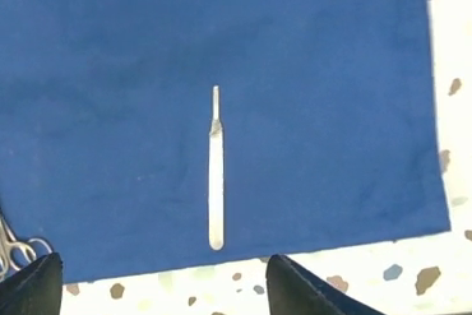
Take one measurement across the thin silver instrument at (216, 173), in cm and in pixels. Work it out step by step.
Actual span ~ 12.6 cm
Edge pixels: (216, 86), (216, 250)
Apparent span = 250 - 86 = 164 px
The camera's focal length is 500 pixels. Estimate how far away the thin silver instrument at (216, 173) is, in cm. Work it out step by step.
Depth = focal length * actual span / apparent span = 500 * 12.6 / 164 = 38.4 cm
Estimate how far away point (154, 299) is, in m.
0.425
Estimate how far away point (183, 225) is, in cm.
39.4
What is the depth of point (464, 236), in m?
0.367
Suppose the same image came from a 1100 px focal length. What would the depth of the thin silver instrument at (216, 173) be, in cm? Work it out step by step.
Depth = focal length * actual span / apparent span = 1100 * 12.6 / 164 = 84.5 cm
